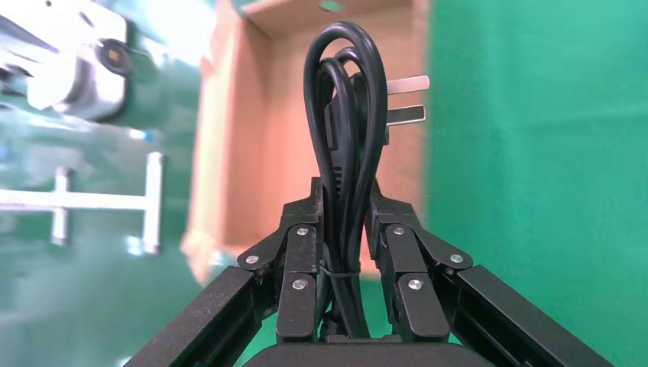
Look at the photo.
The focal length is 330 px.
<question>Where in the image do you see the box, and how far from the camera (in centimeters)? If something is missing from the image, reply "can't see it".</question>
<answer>(245,138), 31 cm</answer>
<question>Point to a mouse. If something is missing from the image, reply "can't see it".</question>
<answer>can't see it</answer>
